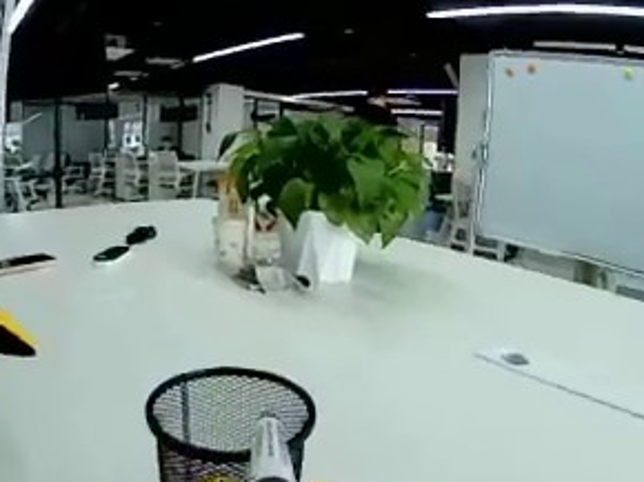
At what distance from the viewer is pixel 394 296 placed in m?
0.798

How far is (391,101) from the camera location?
553.5 centimetres

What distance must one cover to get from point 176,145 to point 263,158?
5.421 m

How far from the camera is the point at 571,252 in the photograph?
126.1cm

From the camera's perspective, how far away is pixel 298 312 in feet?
2.213

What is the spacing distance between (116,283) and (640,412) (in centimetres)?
78.5

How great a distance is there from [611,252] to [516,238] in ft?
1.045

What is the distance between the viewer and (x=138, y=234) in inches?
42.45

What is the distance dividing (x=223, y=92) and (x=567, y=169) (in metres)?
5.063

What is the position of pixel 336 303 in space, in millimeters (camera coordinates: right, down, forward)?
(23, 97, 728)

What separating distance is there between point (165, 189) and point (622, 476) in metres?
6.100

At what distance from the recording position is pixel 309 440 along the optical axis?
0.358 meters

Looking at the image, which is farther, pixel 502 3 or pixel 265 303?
pixel 502 3

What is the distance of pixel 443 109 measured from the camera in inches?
217.11

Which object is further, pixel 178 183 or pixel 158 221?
pixel 178 183

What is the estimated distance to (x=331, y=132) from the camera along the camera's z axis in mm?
770

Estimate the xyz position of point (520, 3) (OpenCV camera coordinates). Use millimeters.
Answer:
(1873, -2166, 3608)

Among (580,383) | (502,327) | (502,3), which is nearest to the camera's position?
(580,383)

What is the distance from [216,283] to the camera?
78.7cm

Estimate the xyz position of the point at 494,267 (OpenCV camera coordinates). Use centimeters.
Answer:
(42.9, 6.0, 110.7)

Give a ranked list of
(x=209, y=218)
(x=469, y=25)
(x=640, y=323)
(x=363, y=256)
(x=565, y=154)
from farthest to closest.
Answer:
(x=469, y=25)
(x=209, y=218)
(x=565, y=154)
(x=363, y=256)
(x=640, y=323)

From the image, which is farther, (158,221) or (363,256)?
(158,221)

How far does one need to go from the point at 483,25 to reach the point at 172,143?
406.4 cm
